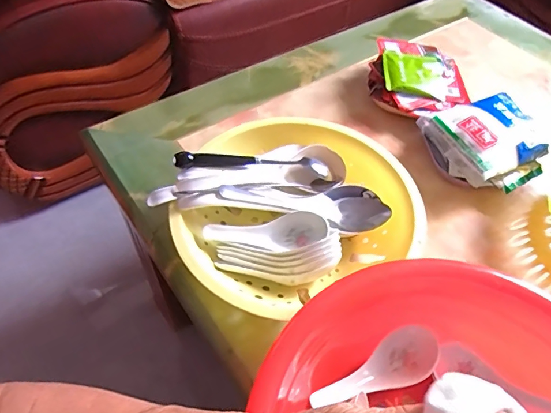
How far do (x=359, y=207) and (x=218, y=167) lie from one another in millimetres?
160

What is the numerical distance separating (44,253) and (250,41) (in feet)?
2.39

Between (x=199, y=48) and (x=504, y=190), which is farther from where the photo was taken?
(x=199, y=48)

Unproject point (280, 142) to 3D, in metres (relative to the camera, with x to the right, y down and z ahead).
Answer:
(0.006, -0.076, 0.521)

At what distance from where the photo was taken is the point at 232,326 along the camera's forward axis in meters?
0.43

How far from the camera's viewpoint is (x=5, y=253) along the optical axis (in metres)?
1.06

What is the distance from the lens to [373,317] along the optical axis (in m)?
0.39

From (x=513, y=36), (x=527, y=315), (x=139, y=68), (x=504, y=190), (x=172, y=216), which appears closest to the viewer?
(x=527, y=315)

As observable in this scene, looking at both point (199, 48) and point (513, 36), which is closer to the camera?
point (513, 36)

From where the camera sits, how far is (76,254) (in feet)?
3.52

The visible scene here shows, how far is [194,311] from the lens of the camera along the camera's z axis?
1.464ft

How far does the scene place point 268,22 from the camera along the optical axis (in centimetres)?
109.1

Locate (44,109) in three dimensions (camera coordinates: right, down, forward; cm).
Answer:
(-47.6, -19.9, 91.0)

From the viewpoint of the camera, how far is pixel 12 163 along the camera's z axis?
0.94 m

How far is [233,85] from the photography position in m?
0.66

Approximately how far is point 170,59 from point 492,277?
34.19 inches

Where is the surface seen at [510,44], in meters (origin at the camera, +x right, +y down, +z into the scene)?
(0.408, -0.281, 0.758)

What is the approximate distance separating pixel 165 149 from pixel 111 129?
83mm

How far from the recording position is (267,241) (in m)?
0.47

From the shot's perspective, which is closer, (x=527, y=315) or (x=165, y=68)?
(x=527, y=315)

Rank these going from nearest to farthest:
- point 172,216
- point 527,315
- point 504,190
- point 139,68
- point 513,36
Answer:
point 527,315 < point 172,216 < point 504,190 < point 513,36 < point 139,68

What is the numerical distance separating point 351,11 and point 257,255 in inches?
39.54

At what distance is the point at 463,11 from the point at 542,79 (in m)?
0.23
